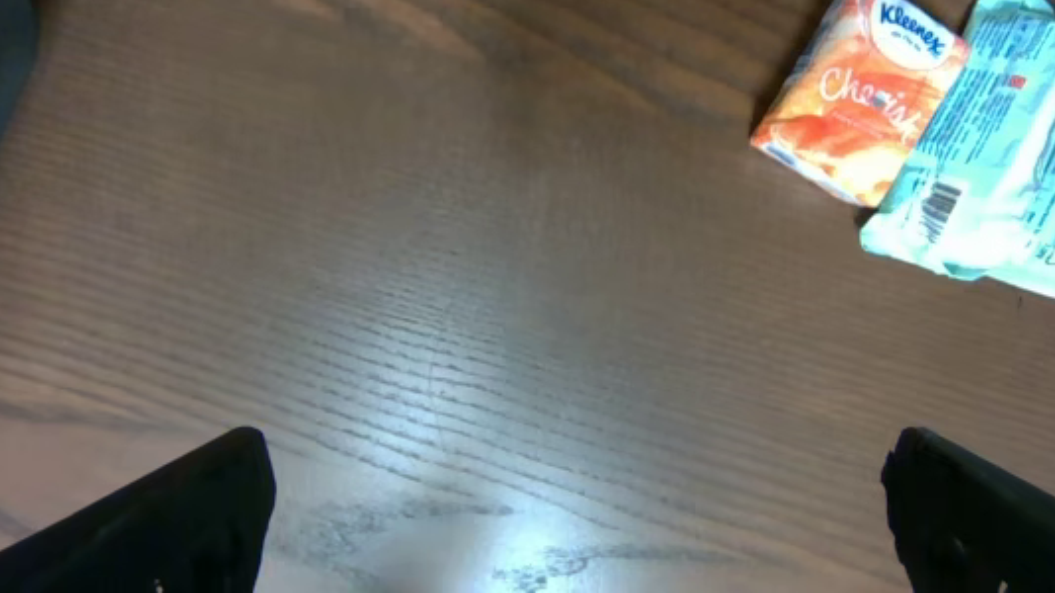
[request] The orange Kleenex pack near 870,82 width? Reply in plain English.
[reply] Something like 5.3 centimetres.
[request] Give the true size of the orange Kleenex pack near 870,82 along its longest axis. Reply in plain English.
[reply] Around 7.5 centimetres long.
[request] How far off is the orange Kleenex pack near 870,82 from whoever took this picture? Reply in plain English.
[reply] It's about 24.1 centimetres away.
